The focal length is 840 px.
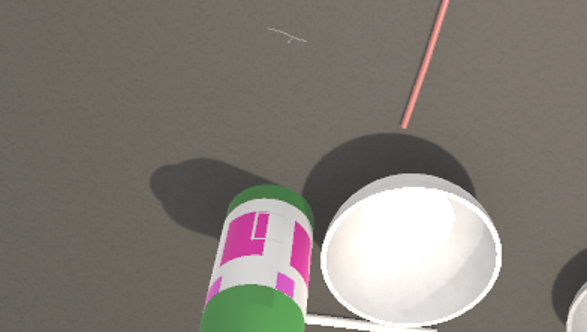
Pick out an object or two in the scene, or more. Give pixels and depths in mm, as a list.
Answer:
- bowl (411, 251): 555 mm
- bottle (256, 304): 449 mm

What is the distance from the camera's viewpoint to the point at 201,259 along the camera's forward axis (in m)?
0.577

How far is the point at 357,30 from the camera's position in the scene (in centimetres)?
47.4

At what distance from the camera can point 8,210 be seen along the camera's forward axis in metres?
0.564

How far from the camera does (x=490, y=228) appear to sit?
0.489 meters

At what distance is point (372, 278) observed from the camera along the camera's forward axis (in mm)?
551
